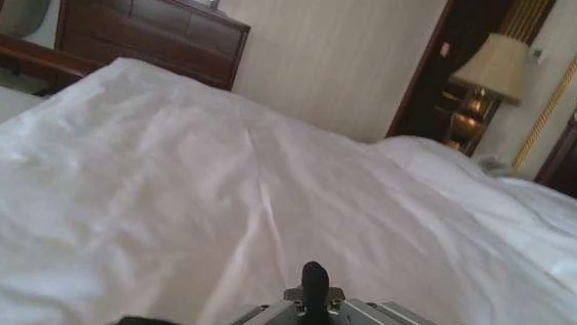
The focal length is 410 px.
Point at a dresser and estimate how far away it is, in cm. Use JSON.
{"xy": [145, 26], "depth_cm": 261.5}
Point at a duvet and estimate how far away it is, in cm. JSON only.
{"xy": [217, 187], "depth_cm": 63.1}
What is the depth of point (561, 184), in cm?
204.4
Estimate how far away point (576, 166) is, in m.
1.99
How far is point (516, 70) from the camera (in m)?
2.27
